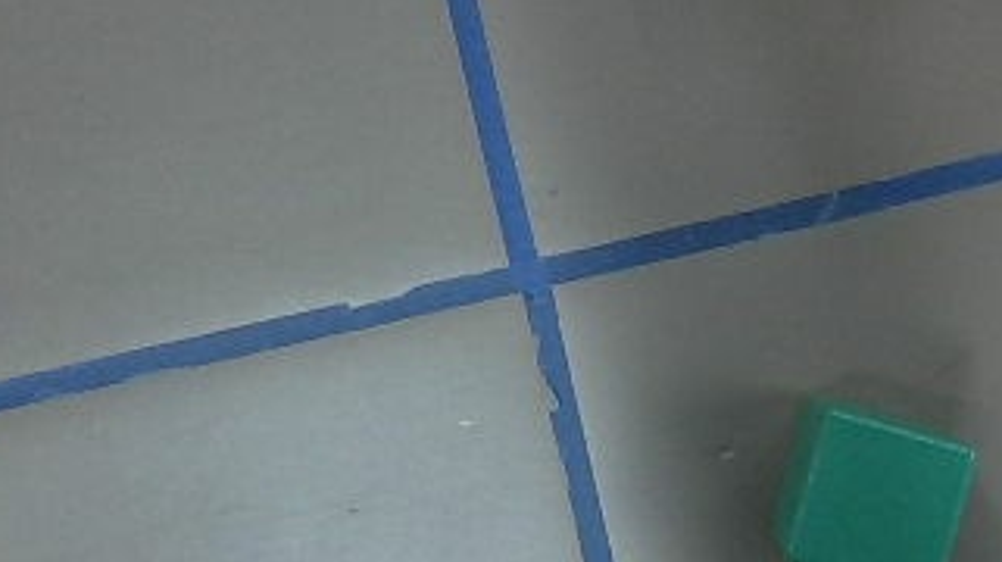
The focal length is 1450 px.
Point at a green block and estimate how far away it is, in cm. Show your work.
Location: (875, 494)
Opposite edges: (789, 475), (957, 523)
Span in the image = √((957 - 789)² + (523 - 475)²) = 175 px
Physical span ≈ 5.3 cm
Depth = focal length · physical span / span in the image = 1450 · 5.3 / 175 = 43.9 cm
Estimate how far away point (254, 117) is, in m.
0.48
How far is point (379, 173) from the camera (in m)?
0.49
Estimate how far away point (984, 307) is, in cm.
48.8
